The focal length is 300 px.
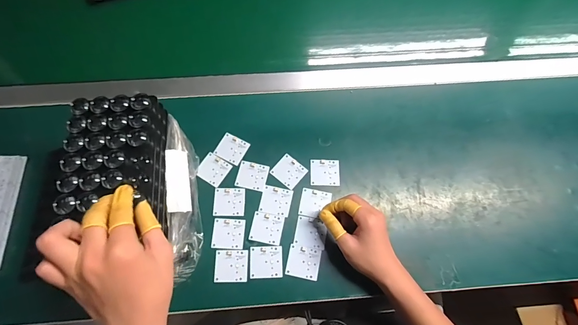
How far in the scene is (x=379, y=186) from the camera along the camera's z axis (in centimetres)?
47.9

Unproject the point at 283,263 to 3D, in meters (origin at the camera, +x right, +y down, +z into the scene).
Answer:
(-0.008, 0.149, 0.437)

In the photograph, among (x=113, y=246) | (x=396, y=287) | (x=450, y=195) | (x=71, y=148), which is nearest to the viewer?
(x=113, y=246)

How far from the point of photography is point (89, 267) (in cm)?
24.0

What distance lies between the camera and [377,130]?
502 millimetres

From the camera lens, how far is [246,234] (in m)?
0.451

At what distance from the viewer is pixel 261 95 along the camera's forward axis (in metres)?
0.515

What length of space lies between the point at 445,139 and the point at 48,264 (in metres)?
0.543

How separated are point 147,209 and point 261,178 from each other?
0.654 ft

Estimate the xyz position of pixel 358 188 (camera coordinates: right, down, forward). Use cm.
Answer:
(11.2, 4.2, 48.0)

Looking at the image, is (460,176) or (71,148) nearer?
(71,148)

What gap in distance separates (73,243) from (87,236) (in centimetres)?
1.1

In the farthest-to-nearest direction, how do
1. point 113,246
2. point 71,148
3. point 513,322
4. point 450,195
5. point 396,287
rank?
point 513,322
point 450,195
point 396,287
point 71,148
point 113,246

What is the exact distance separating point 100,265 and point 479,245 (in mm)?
488

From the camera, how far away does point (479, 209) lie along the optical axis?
464 millimetres

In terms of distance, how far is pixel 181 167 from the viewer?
1.306 ft

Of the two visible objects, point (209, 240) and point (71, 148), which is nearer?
point (71, 148)

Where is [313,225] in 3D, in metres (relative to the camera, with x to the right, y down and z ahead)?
(0.037, 0.097, 0.456)

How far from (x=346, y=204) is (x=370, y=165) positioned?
4.14 inches

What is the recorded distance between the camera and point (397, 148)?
498 millimetres

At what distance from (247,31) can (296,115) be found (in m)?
0.323

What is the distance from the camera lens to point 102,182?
326 millimetres

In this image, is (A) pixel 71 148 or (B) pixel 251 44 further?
(B) pixel 251 44
